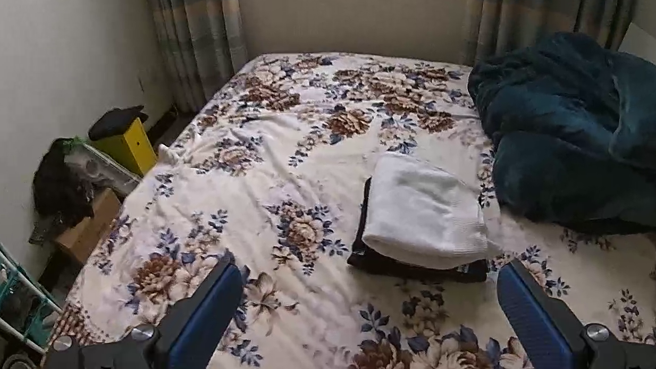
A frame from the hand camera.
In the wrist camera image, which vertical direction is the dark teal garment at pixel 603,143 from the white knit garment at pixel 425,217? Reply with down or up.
up
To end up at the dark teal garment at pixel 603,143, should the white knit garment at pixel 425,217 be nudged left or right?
right
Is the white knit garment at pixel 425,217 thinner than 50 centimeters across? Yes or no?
yes
